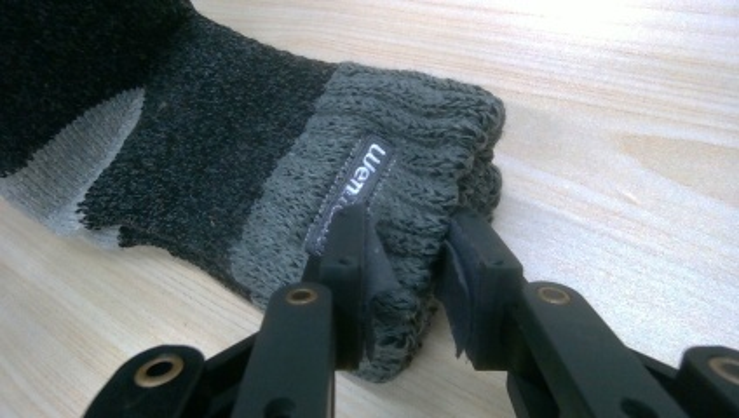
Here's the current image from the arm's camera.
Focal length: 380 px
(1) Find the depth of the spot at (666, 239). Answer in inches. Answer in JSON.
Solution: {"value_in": 4.7}
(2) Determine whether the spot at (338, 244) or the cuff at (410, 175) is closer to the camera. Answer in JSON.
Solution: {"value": "spot at (338, 244)"}
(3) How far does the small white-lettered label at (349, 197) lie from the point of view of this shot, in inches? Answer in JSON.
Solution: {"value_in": 4.2}
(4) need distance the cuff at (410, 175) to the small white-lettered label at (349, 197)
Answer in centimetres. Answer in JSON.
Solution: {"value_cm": 1.8}
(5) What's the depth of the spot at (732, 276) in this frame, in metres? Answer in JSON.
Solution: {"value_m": 0.112}
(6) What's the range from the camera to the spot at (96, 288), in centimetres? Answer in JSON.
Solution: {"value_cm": 17.3}
